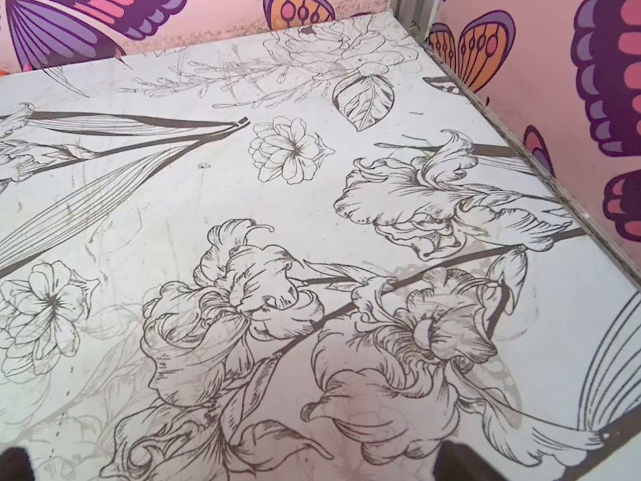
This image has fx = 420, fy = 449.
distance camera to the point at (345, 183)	10.7 inches
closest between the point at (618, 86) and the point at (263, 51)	the point at (618, 86)
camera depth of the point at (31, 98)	12.0 inches
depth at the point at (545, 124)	13.4 inches
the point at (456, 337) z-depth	8.5 inches
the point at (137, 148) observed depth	10.9 inches
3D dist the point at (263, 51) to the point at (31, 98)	7.8 inches
